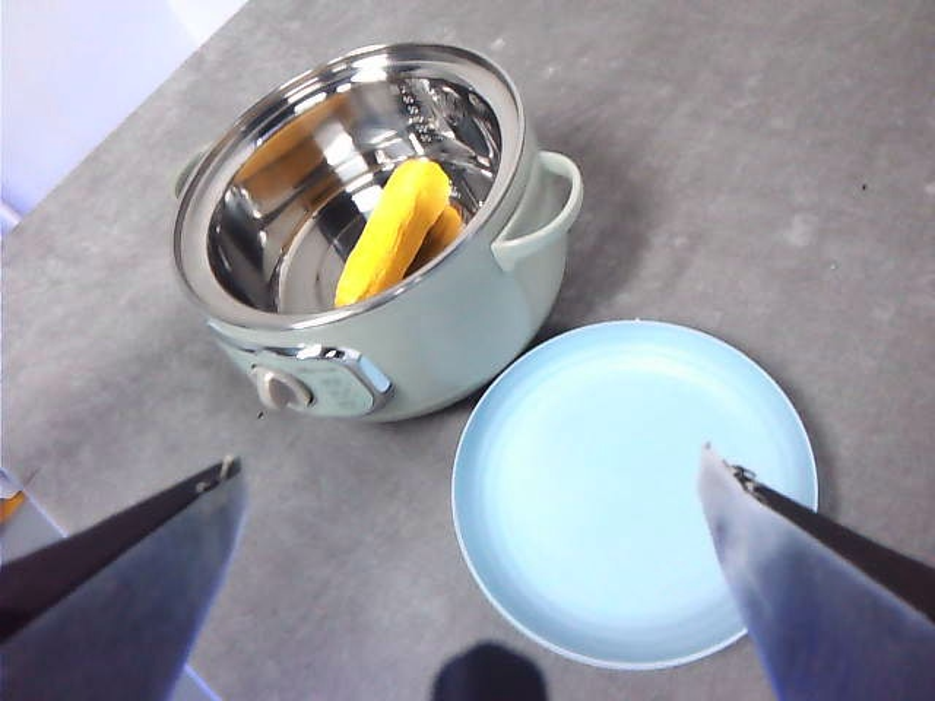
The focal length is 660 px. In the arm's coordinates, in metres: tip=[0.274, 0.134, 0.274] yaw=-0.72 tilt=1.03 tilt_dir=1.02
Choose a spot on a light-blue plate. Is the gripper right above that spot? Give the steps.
Light-blue plate: at (582, 529)
Where the gripper would land: (605, 692)
Gap right in the picture ≈ -0.002 m
Gap up in the picture ≈ 0.082 m
Picture right, in the arm's axes = (cos(yaw), sin(yaw)) = (cos(-0.72), sin(-0.72)) = (0.752, -0.659)
Picture up, in the arm's axes = (-sin(yaw), cos(yaw)) = (0.659, 0.752)
Move = gap right × picture right + gap up × picture up = -0.002 × (0.752, -0.659) + 0.082 × (0.659, 0.752) = (0.053, 0.063) m
Target = tip + move = (0.274, 0.134) + (0.053, 0.063) = (0.327, 0.197) m
Length of the move = √(0.053² + 0.063²) = 0.082 m
Lined up (within 0.02 m)? 0.082 ≥ 0.02, so no
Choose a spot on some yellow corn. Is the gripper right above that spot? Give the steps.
Yellow corn: at (417, 190)
Where the gripper would land: (605, 692)
Gap right in the picture ≈ -0.088 m
Gap up in the picture ≈ 0.299 m
Picture right, in the arm's axes = (cos(yaw), sin(yaw)) = (cos(-0.72), sin(-0.72)) = (0.752, -0.659)
Picture up, in the arm's axes = (-sin(yaw), cos(yaw)) = (0.659, 0.752)
Move = gap right × picture right + gap up × picture up = -0.088 × (0.752, -0.659) + 0.299 × (0.659, 0.752) = (0.131, 0.283) m
Target = tip + move = (0.274, 0.134) + (0.131, 0.283) = (0.405, 0.417) m
Length of the move = √(0.131² + 0.283²) = 0.312 m
Lined up (within 0.02 m)? 0.312 ≥ 0.02, so no
